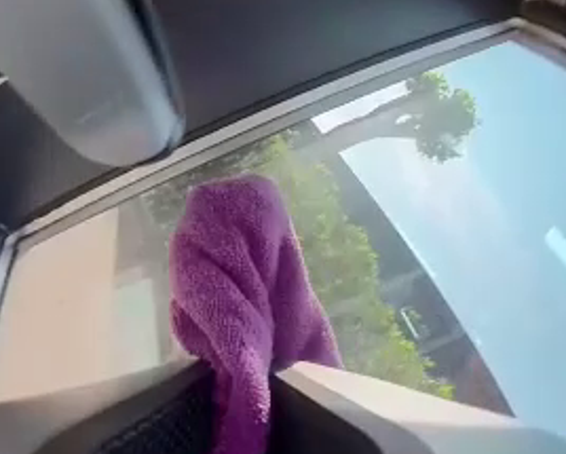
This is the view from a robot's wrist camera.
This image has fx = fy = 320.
Depth estimate for the cloth at 235,311, please.
[A] 1.9in
[B] 3.9in
[C] 0.5in
[D] 0.9in
-> [B]
depth from camera for the point at 148,178
[A] 10.4in
[B] 4.5in
[C] 6.8in
-> [A]
Tell me the distance from the viewpoint to the point at 271,298.
[A] 7.7in
[B] 4.2in
[C] 14.1in
[D] 2.3in
-> [B]
Give the range difference of the point at 121,203 relative to the point at 131,81.
[A] 4.3in
[B] 7.9in
[C] 14.3in
-> [B]
The point at 343,53 or the point at 243,385, farther from camera?
[A] the point at 343,53
[B] the point at 243,385
-> [A]
